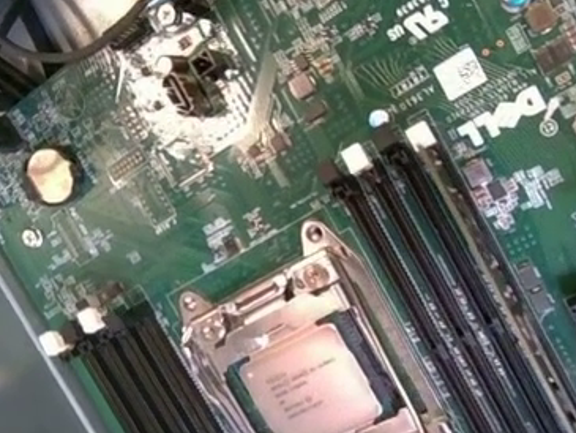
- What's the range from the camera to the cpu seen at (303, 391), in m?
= 0.216
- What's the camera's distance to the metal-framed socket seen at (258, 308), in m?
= 0.221
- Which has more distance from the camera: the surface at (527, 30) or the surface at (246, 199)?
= surface at (246, 199)
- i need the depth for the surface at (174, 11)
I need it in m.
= 0.220
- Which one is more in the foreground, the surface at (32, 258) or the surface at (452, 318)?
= surface at (452, 318)
